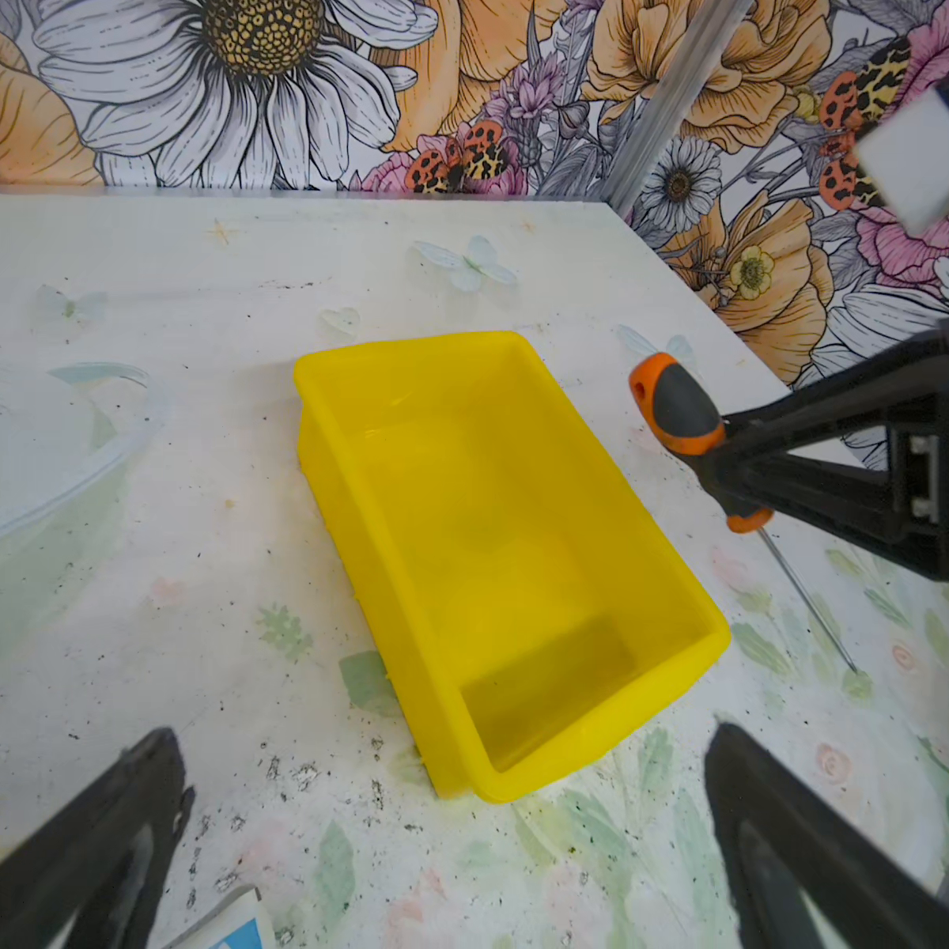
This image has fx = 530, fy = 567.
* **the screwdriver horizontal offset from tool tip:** Right: 10cm
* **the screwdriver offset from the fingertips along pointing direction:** 14cm
